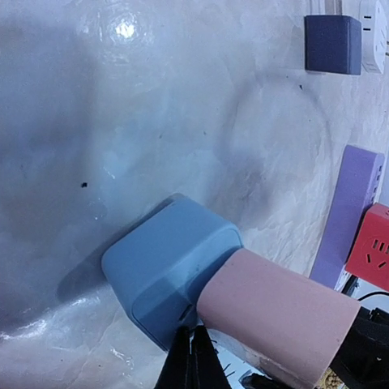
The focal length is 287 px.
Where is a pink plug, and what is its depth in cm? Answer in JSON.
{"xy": [279, 316], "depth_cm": 6.8}
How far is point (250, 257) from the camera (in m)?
0.085
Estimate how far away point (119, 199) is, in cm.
9.4
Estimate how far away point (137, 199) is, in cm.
9.8
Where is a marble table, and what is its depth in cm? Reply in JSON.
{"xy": [88, 122], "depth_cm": 7.8}
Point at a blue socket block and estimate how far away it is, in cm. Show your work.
Position in the image: (161, 263)
Opposite edges: (125, 311), (225, 220)
Size in pixels = sqrt((225 - 125)**2 + (311 - 220)**2) = 135 px
Real size ~ 4.1 cm
Distance from the camera = focal length * real size / size in pixels = 287 * 4.1 / 135 = 8.7 cm
